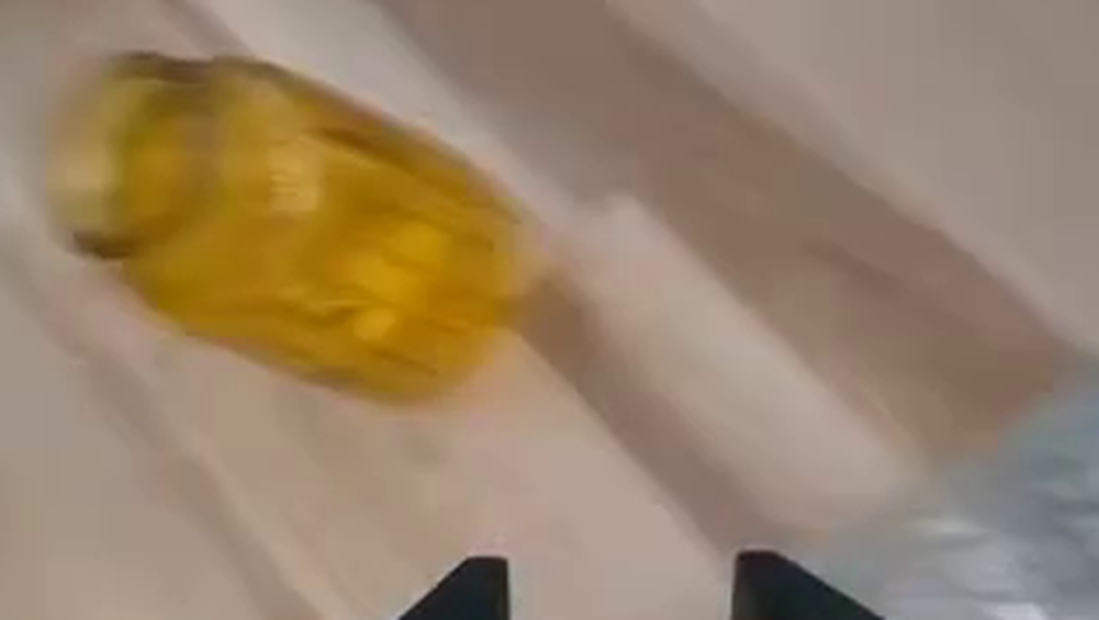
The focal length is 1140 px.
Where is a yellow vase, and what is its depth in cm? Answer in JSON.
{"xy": [295, 225], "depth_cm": 20.6}
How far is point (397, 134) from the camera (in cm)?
24.6
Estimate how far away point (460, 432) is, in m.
0.285
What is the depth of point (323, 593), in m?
0.294
